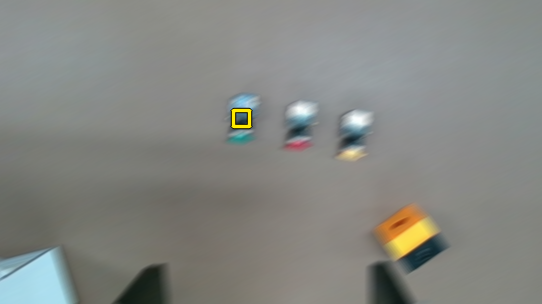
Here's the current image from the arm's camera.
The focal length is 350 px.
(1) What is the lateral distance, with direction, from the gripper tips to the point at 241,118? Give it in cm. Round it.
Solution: left: 7
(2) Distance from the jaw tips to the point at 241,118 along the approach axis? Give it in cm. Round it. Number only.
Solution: 42
